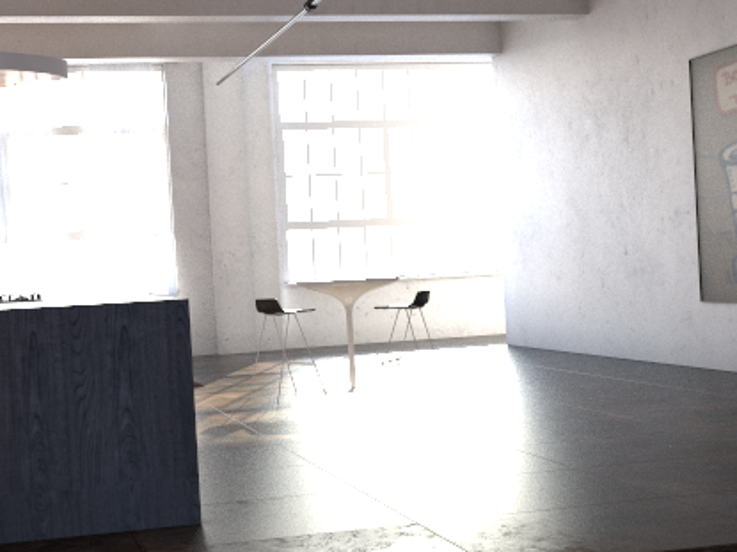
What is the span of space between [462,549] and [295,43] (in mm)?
12831

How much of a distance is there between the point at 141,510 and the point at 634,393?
5684 mm

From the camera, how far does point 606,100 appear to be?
50.7 feet

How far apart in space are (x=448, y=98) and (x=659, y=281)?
25.5 feet

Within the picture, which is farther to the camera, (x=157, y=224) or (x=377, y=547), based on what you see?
(x=157, y=224)

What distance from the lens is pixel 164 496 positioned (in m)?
6.73

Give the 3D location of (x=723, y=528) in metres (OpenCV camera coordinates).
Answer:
(1.34, 0.95, 5.84)

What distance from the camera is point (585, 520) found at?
6197mm

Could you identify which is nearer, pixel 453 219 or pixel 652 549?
pixel 652 549

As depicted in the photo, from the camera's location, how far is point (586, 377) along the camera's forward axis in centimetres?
1333

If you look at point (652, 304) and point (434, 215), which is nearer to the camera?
point (652, 304)

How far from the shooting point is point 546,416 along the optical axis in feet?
33.8

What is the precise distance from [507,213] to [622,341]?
147 inches

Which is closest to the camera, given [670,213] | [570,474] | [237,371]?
[570,474]

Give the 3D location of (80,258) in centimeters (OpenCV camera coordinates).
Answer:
(-362, -22, 2030)

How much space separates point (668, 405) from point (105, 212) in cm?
1121

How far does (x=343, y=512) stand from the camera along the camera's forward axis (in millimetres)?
6825

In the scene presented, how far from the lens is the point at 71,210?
66.5 feet

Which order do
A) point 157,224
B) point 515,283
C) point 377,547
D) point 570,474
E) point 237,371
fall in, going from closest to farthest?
point 377,547 → point 570,474 → point 237,371 → point 515,283 → point 157,224

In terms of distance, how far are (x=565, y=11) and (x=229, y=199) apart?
20.6 ft

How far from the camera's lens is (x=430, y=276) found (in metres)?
21.4

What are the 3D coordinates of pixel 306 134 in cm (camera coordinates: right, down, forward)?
(-82, -189, 2113)

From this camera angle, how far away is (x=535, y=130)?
691 inches
